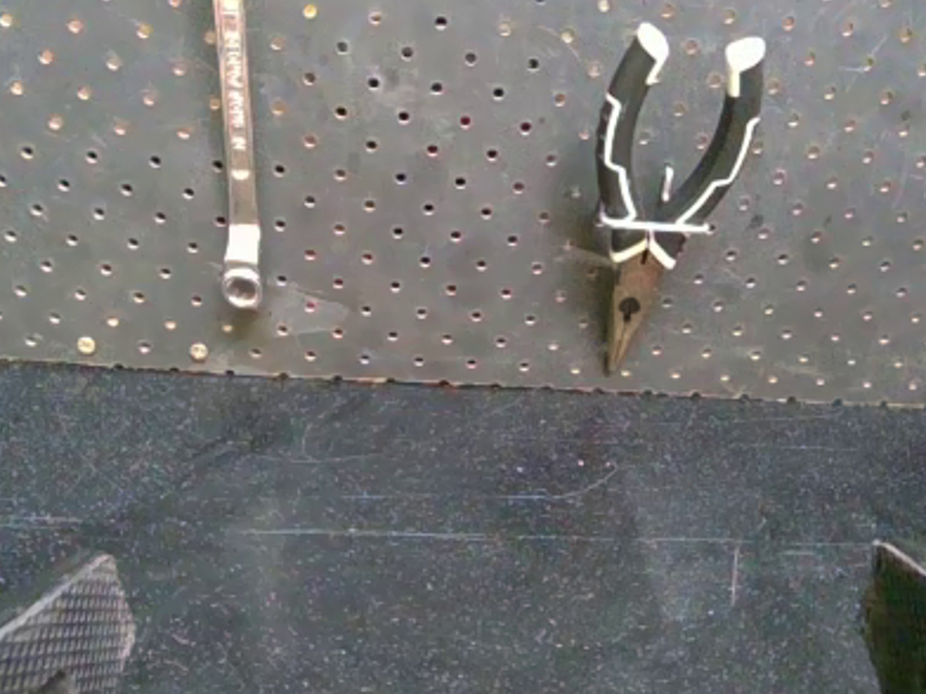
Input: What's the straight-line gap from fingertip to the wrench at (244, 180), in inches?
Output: about 10.4 in
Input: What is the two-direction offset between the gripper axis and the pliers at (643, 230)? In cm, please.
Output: right 5.3 cm / down 3.5 cm
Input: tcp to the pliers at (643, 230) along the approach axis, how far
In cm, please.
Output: about 22.8 cm
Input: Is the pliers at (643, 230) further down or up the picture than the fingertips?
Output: up
